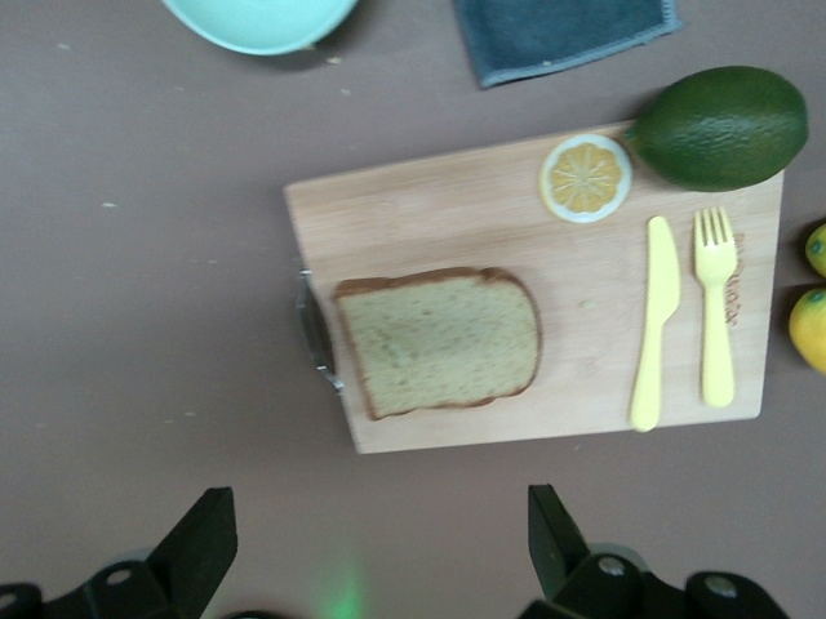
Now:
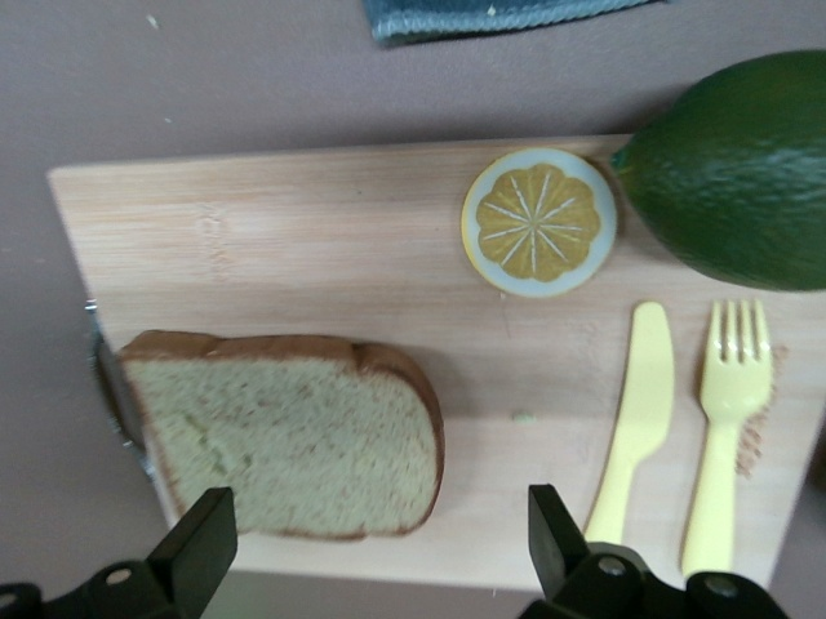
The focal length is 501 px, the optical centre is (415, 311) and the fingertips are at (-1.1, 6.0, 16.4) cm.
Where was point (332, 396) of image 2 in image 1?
[470, 301]
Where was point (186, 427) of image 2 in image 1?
[375, 338]
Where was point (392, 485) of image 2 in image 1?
[510, 357]
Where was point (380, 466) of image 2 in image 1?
[502, 345]
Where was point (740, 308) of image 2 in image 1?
[711, 213]
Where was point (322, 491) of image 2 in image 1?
[464, 370]
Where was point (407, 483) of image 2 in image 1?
[519, 354]
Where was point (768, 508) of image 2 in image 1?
[752, 344]
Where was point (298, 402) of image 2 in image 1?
[449, 309]
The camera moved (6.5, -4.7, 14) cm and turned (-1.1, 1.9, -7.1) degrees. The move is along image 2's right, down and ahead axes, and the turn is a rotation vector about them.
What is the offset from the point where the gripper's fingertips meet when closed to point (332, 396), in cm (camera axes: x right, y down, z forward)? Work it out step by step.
Same point in image 1: (470, 301)
Lens distortion: small
Without the rotation = (470, 301) rotated by (1.1, -1.9, 7.1) degrees = (455, 297)
Disparity in x = 455 - 332 = 123 px
Pixels from centre = 455 - 415 = 40 px
Depth = (focal length · move right - pixels from centre · move ahead) / disparity = (501 · 6.5 - 40 · 14) / 123 = (3256.5 - 560) / 123 = 2696.5 / 123 = 21.9 cm
Right of the camera = (x - centre x) · depth / focal length = (332 - 415) · 21.9 / 501 = -3.6 cm
Down from the camera = (y - centre y) · depth / focal length = (396 - 311) · 21.9 / 501 = 3.7 cm
Offset = (right, down, depth) - fingertips = (-3.6, 3.7, 21.9) - (-1.1, 6.0, 16.4) = (-2.5, -2.3, 5.5) cm
Would the fingertips close on that exact spot? no
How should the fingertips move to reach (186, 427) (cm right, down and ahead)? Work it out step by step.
Same point in image 1: (375, 338)
Lens distortion: small
Without the rotation = (375, 338) rotated by (1.1, -1.9, 7.1) degrees = (356, 322)
Disparity in x = 356 - 186 = 170 px
Pixels from centre = 356 - 415 = -59 px
Depth = (focal length · move right - pixels from centre · move ahead) / disparity = (501 · 6.5 - (-59) · 14) / 170 = (3256.5 - (-826)) / 170 = 4082.5 / 170 = 24.0 cm
Right of the camera = (x - centre x) · depth / focal length = (186 - 415) · 24.0 / 501 = -11.0 cm
Down from the camera = (y - centre y) · depth / focal length = (427 - 311) · 24.0 / 501 = 5.6 cm
Offset = (right, down, depth) - fingertips = (-11.0, 5.6, 24.0) - (-1.1, 6.0, 16.4) = (-9.9, -0.4, 7.6) cm
Would the fingertips close on that exact spot? no
